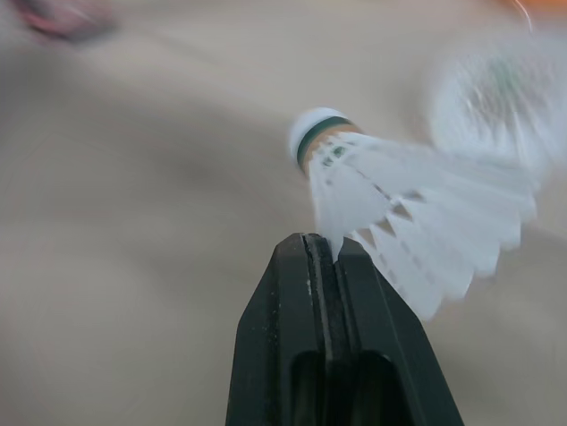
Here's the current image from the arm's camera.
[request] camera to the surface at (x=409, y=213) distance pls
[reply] Around 12.3 cm
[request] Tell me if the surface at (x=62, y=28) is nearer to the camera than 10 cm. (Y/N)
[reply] N
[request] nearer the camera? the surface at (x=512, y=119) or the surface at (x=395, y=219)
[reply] The surface at (x=395, y=219)
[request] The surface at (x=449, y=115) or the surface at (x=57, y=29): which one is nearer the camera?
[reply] The surface at (x=449, y=115)
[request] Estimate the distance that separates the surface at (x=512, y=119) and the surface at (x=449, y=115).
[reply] Around 2.8 cm
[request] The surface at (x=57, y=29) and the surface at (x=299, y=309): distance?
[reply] Around 28.3 cm
